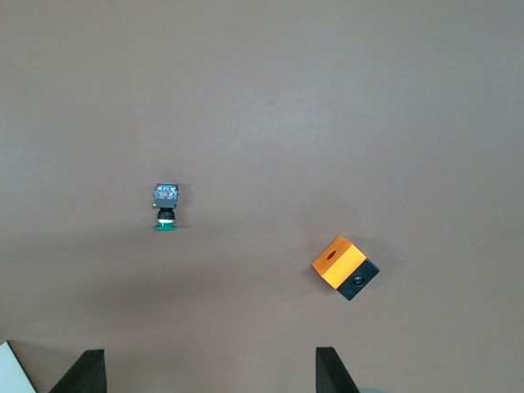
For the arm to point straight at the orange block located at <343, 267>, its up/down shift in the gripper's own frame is 5.7cm down.
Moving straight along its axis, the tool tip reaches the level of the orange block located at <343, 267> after 40.2cm.
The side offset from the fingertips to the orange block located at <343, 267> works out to 18.9cm right.
